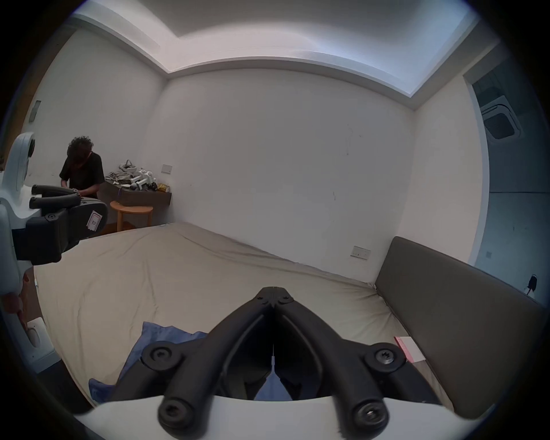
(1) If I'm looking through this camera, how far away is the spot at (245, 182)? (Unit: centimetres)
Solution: Around 141 cm
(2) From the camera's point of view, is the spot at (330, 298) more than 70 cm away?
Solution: Yes
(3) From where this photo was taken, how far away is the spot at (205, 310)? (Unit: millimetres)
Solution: Around 566 mm
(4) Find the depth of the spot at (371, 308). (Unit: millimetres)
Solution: Around 869 mm
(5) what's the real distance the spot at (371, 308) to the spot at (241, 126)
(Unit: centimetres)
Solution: Around 184 cm
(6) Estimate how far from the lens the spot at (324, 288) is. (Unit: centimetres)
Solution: Around 104 cm
